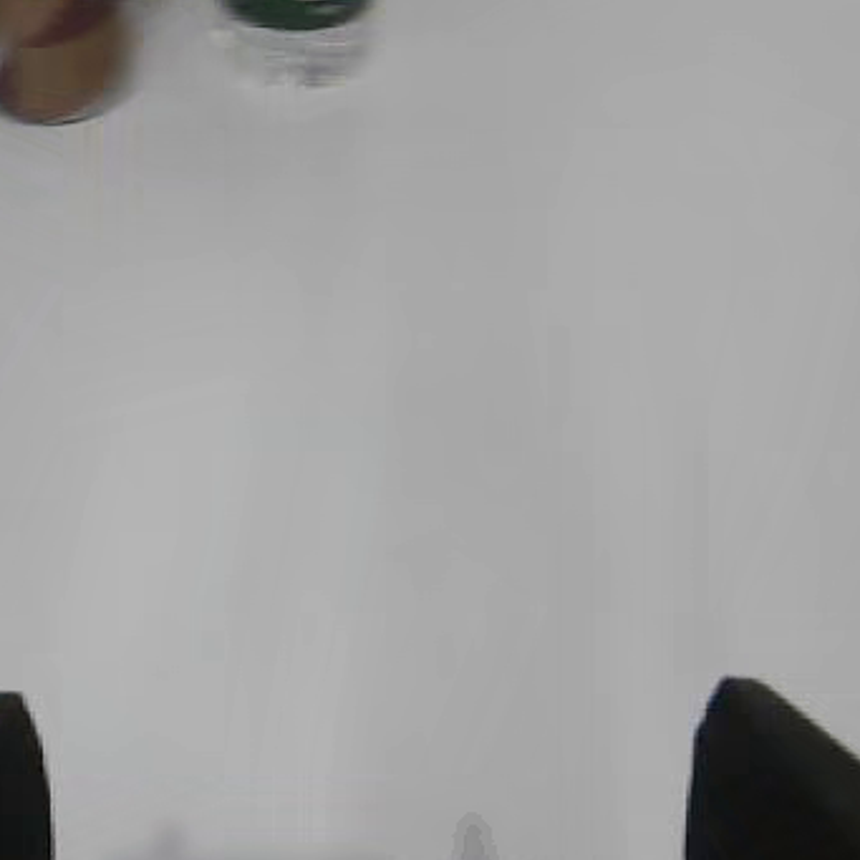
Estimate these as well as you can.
Input: Distance of the bottle at (293,23) from the lens? Tell me briefly.
Output: Around 38.3cm.
Input: left/right distance from the fingertips to the bottle at (293,23)
Tell me briefly.
Output: It's 2.0cm left.
